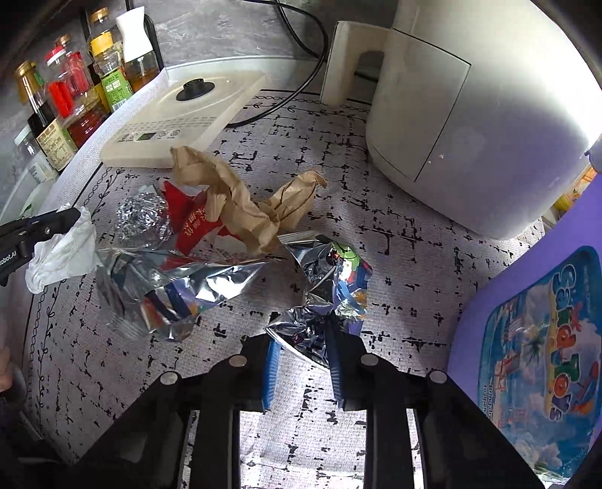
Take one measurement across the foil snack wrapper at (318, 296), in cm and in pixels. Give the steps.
Real span ≈ 6.7 cm
Opposite edges: (310, 361), (327, 238)
Span in the image = √((327 − 310)² + (361 − 238)²) = 124 px
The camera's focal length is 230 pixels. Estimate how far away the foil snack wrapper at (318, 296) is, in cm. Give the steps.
Distance from the camera = focal length × real span ÷ span in the image = 230 × 6.7 ÷ 124 = 12.4 cm
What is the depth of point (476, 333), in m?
0.102
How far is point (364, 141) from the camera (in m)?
0.221
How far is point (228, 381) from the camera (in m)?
0.066
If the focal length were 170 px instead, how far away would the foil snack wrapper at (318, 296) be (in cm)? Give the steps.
Distance from the camera = focal length × real span ÷ span in the image = 170 × 6.7 ÷ 124 = 9.2 cm
